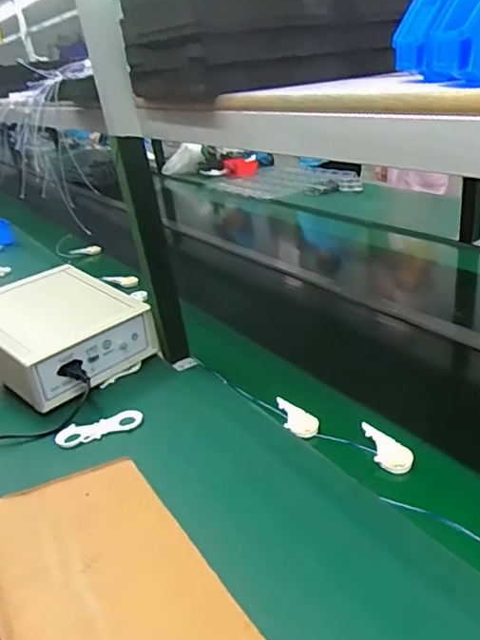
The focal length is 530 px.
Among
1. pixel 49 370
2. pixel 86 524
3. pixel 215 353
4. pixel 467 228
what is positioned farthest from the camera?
pixel 467 228

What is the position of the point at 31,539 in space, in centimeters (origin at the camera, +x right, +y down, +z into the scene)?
(-23.3, 24.8, 59.7)

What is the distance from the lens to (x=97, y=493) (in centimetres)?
69.0

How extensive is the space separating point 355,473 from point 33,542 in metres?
0.40

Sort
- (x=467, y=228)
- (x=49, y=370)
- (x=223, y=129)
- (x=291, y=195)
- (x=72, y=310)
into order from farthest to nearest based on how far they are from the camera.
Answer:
(x=291, y=195), (x=223, y=129), (x=467, y=228), (x=72, y=310), (x=49, y=370)

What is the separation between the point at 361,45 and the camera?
700 mm

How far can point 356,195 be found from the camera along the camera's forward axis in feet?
6.54

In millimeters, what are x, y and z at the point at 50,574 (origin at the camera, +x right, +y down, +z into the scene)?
(-198, 268, 551)

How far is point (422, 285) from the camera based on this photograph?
2.56 m

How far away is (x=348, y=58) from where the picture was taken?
2.363ft

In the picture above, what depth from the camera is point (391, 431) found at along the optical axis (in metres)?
0.72

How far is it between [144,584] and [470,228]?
46.43 inches

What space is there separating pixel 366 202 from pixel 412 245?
566 mm

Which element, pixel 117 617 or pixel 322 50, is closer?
pixel 117 617

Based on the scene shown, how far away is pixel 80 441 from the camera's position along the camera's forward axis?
813 mm

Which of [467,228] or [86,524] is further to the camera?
[467,228]

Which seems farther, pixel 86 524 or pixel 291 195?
pixel 291 195

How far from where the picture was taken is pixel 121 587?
533mm

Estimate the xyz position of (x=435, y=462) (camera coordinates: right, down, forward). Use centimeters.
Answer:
(26.0, 18.9, 66.7)

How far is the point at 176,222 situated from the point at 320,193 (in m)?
1.07

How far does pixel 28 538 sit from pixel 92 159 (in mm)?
2458

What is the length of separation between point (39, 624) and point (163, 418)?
0.39 m

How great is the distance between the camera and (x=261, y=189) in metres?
2.09
